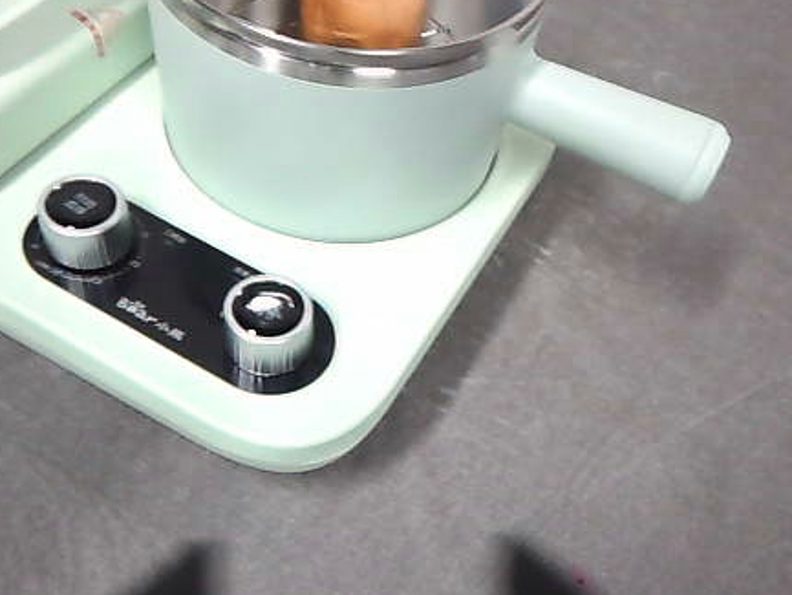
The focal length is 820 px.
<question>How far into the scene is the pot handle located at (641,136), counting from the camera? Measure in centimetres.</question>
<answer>approx. 30.9 centimetres</answer>
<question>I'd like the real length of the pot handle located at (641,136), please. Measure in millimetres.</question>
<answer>approx. 80 millimetres</answer>
